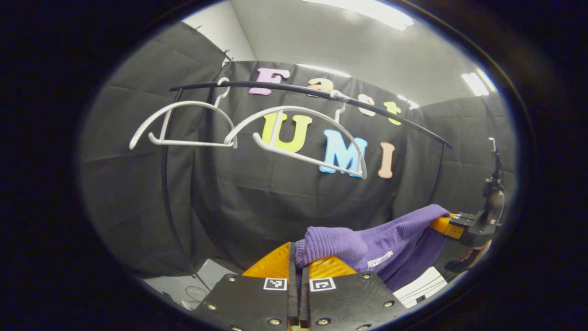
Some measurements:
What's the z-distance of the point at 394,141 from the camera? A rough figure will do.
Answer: 101 centimetres
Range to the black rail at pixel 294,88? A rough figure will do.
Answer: 31 centimetres
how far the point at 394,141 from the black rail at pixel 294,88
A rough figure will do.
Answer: 111 centimetres
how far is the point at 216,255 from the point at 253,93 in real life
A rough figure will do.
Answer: 169 centimetres
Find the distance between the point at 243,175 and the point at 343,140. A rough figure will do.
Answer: 76 centimetres
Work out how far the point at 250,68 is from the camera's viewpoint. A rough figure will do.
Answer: 102 centimetres
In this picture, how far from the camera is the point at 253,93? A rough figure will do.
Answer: 101 centimetres
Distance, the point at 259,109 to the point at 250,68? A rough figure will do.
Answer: 54 centimetres
